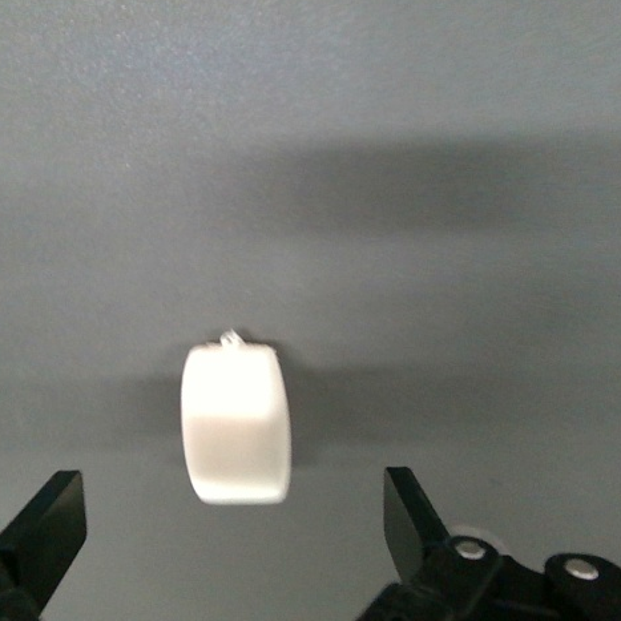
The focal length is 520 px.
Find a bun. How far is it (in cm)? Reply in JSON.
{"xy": [236, 422], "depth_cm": 19.0}
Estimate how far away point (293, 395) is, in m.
0.215
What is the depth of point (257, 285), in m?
0.197
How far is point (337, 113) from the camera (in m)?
0.172
